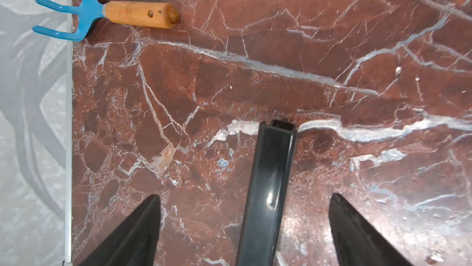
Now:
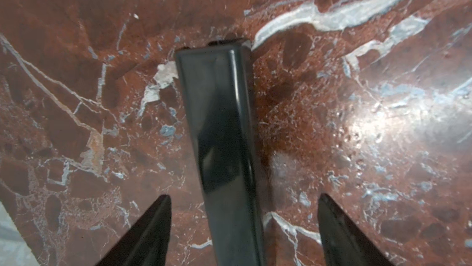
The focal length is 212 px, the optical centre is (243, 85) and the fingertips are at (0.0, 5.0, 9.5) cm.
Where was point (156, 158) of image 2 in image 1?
[207, 179]
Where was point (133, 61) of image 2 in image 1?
[218, 111]
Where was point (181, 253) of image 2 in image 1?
[194, 263]
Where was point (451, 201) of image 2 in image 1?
out of view
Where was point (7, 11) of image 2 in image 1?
[151, 54]
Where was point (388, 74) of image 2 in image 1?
[377, 179]
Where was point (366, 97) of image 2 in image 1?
[361, 189]
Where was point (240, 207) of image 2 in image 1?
[267, 234]
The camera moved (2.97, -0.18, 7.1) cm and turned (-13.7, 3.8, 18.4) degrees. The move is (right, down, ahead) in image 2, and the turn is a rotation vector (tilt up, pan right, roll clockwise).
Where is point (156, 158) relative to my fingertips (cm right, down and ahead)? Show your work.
In image 1: (207, 179)
Lens distortion: small
Corrected for the turn = (207, 179) rotated by (13.7, -3.8, -18.4) degrees = (218, 133)
Parallax in x = 218 − 156 = 62 px
Pixels from centre = 218 − 243 = -25 px
Depth = (focal length × move right − pixels from centre × move ahead) ÷ parallax = (212 × 2.97 − (-25) × 7.1) ÷ 62 = (629.64 − (-177.5)) ÷ 62 = 807.14 ÷ 62 = 13.0 cm
Right of the camera ≈ -5.4 cm
Down from the camera ≈ 4.2 cm
Offset = (right, down, depth) − fingertips = (-5.4, 4.2, 13.0) − (0.0, 5.0, 9.5) = (-5.4, -0.8, 3.5) cm
Would the fingertips close on that exact spot? no
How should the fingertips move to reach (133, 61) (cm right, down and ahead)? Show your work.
In image 1: (218, 111)
Lens distortion: small
Corrected for the turn = (218, 111) rotated by (13.7, -3.8, -18.4) degrees = (205, 70)
Parallax in x = 205 − 133 = 72 px
Pixels from centre = 205 − 243 = -38 px
Depth = (focal length × move right − pixels from centre × move ahead) ÷ parallax = (212 × 2.97 − (-38) × 7.1) ÷ 72 = (629.64 − (-269.8)) ÷ 72 = 899.44 ÷ 72 = 12.5 cm
Right of the camera = (x − centre x) × depth ÷ focal length = (133 − 243) × 12.5 ÷ 212 = -6.5 cm
Down from the camera = (y − centre y) × depth ÷ focal length = (61 − 85) × 12.5 ÷ 212 = -1.4 cm
Offset = (right, down, depth) − fingertips = (-6.5, -1.4, 12.5) − (0.0, 5.0, 9.5) = (-6.5, -6.4, 3.0) cm
Would the fingertips close on that exact spot? no
